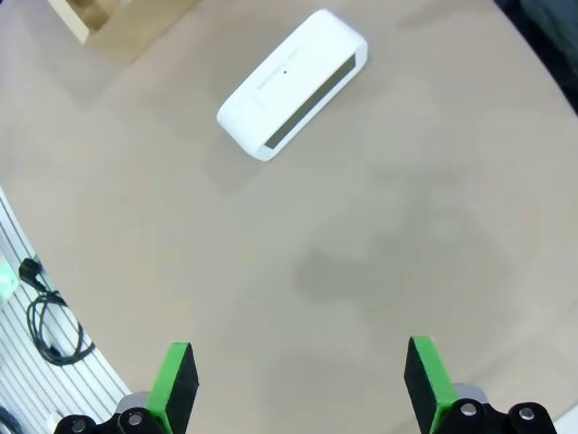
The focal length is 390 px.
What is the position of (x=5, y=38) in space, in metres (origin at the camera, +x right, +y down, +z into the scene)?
(-0.405, -0.260, 0.424)

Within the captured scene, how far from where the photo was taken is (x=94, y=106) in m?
0.408

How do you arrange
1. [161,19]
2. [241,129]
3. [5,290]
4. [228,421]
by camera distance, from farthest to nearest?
1. [5,290]
2. [228,421]
3. [161,19]
4. [241,129]

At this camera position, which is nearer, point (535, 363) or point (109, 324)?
point (535, 363)

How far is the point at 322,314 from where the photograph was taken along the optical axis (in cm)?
38.6

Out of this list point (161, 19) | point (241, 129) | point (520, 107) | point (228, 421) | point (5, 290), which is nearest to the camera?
point (241, 129)

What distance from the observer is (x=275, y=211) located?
1.265ft

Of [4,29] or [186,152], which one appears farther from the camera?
[4,29]

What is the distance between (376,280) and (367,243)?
1.47 inches

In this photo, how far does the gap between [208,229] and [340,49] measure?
215 mm

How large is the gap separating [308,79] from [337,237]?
0.153 meters

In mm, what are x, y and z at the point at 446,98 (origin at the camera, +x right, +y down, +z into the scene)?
(152, -116, 353)

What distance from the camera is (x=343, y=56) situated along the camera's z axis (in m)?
0.298

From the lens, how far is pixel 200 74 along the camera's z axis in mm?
387

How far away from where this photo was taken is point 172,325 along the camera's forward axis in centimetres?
41.2

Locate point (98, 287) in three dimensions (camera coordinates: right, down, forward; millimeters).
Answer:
(-223, 80, 423)

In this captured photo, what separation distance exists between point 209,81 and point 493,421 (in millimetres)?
382

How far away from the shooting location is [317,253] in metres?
0.383

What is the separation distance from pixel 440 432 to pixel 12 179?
0.542 meters

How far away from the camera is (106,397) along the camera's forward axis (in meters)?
0.590

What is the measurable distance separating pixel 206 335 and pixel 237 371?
52 mm

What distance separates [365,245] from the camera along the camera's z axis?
0.375m
